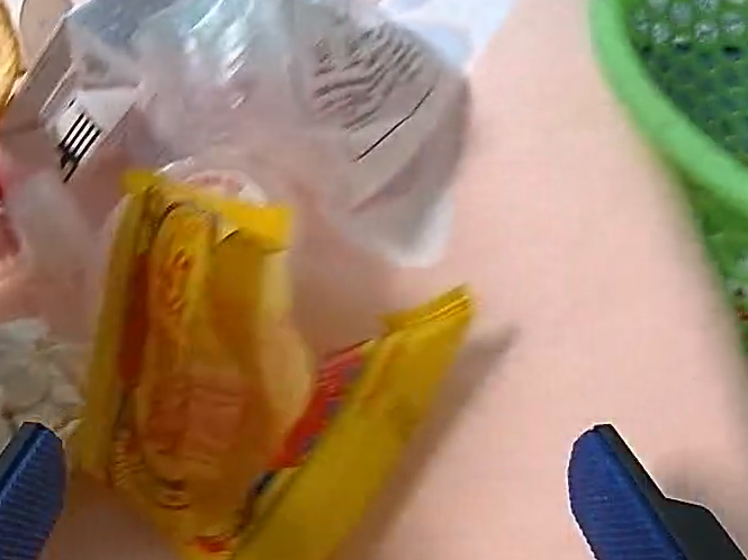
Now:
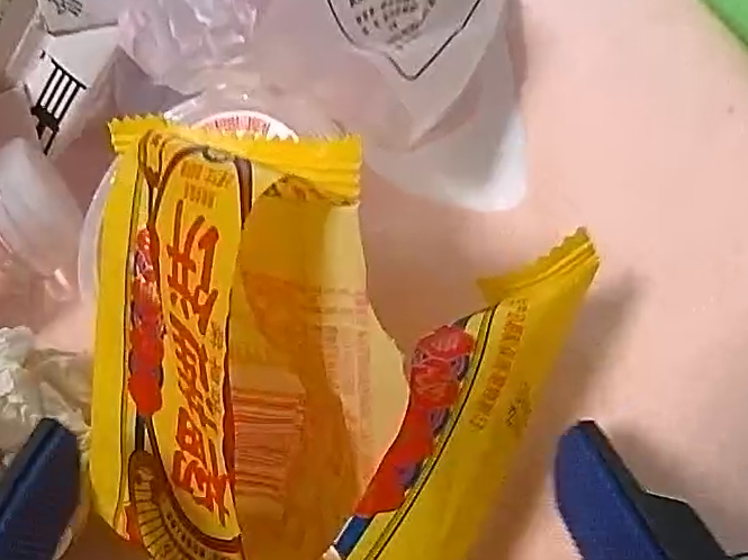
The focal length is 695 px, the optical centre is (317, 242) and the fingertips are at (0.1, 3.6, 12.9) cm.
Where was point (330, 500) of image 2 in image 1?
[250, 456]
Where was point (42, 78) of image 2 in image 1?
[68, 121]
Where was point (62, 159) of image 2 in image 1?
[79, 187]
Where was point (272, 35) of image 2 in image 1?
[252, 117]
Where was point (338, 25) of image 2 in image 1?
[303, 113]
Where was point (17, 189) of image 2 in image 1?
[40, 209]
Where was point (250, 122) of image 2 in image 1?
[229, 180]
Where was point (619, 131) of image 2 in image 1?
[527, 210]
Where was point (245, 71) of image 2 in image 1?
[230, 142]
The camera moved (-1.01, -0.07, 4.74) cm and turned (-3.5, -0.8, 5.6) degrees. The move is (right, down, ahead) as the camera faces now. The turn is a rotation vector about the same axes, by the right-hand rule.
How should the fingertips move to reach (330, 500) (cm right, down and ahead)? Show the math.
In image 1: (250, 456)
Lens distortion: small
Without the rotation = (250, 456) rotated by (3.5, 0.8, -5.6) degrees = (280, 415)
Parallax in y = 415 - 500 = -85 px
Pixels from centre = 415 - 242 = 173 px
Depth = (focal length * move down - pixels from centre * move ahead) / parallax = (695 * (-0.07) - 173 * 4.74) / (-85) = (-48.65 - 820.02) / (-85) = -868.67 / (-85) = 10.2 cm
Right of the camera: about 0.2 cm
Down from the camera: about 4.0 cm
Offset = (right, down, depth) - fingertips = (0.2, 4.0, 10.2) - (0.1, 3.6, 12.9) = (0.1, 0.4, -2.7) cm
Is that point where the fingertips would close? maybe
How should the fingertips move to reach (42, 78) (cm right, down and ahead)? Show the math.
In image 1: (68, 121)
Lens distortion: too large to triangulate
Depth: about 19.6 cm
Right of the camera: about -8.4 cm
Down from the camera: about -5.0 cm
Offset = (right, down, depth) - fingertips = (-8.4, -5.0, 19.6) - (0.1, 3.6, 12.9) = (-8.5, -8.6, 6.7) cm
Is that point where the fingertips would close? no
